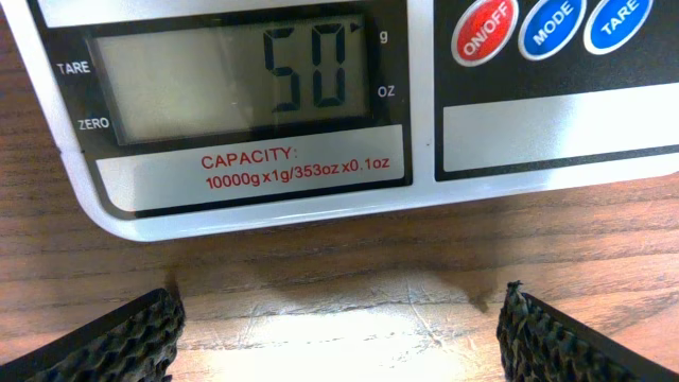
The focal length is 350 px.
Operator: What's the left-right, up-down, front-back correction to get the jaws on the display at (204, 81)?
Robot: 0.026 m left; 0.062 m up; 0.000 m forward
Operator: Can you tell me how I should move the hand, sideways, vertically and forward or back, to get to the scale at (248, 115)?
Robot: 0.018 m left; 0.055 m up; 0.000 m forward
